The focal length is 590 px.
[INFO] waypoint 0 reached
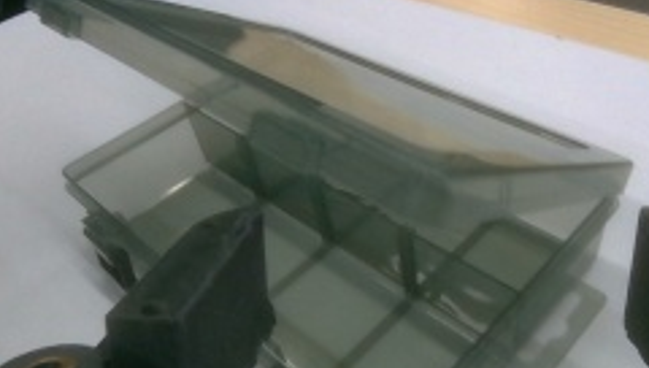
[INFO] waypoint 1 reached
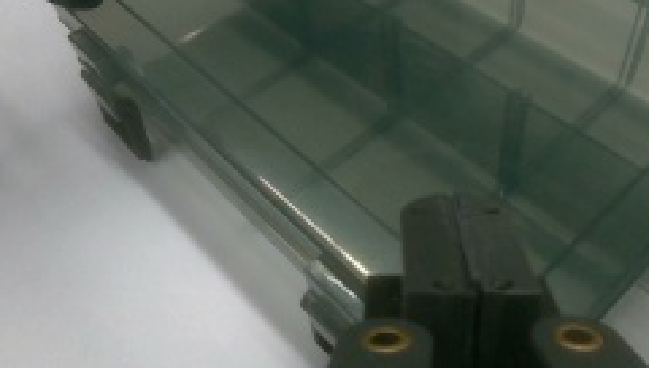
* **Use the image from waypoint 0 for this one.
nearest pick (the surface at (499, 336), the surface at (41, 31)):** surface at (499, 336)
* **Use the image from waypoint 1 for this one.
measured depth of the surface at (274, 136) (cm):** 20.9
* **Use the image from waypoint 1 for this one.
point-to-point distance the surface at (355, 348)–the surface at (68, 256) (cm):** 14.8
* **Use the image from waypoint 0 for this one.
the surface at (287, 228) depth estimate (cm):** 27.7
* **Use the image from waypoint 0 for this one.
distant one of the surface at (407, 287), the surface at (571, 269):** surface at (407, 287)
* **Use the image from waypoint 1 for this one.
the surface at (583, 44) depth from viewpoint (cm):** 20.4
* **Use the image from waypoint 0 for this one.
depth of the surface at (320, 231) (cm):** 26.5
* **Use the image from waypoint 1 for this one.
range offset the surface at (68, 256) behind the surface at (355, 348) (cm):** 12.3
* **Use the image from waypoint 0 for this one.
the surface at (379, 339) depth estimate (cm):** 22.5
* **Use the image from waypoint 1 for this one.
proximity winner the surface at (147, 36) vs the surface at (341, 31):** surface at (341, 31)
